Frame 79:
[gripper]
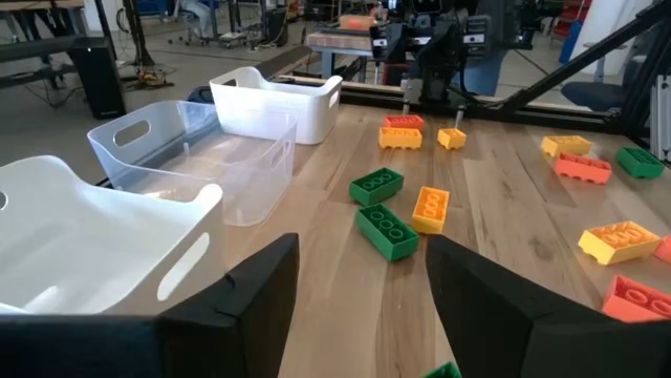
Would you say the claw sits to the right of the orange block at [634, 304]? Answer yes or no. No.
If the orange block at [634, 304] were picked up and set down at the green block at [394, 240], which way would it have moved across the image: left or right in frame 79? Left.
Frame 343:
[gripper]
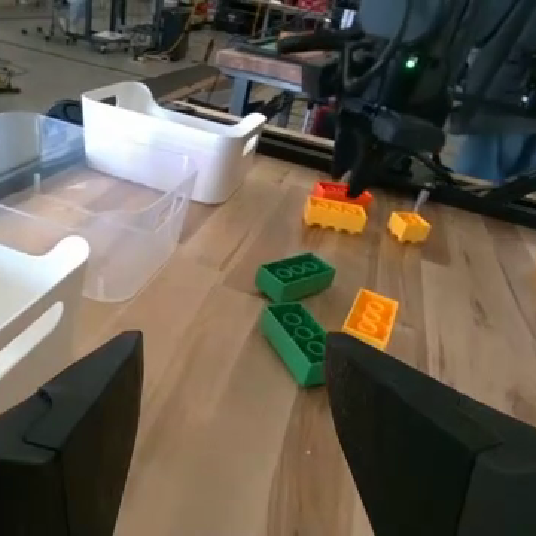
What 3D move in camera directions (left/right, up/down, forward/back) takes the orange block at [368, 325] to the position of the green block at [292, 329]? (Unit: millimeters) 59 millimetres to the left, then 1 millimetre down, then 14 millimetres back.
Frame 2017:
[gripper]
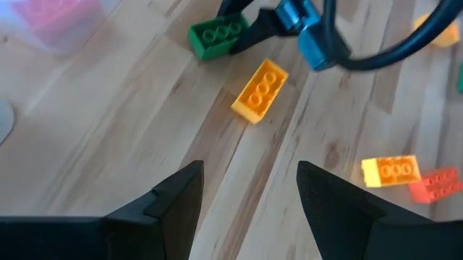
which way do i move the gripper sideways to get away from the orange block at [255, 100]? Left.
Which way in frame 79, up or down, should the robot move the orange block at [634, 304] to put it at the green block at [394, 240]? Up.
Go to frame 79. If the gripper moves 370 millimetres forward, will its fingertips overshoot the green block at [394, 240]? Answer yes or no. Yes.
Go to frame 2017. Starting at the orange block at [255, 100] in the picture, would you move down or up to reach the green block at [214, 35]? Up.
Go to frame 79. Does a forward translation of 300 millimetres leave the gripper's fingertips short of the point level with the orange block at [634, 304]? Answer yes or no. No.
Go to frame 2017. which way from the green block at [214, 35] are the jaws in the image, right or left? Right.
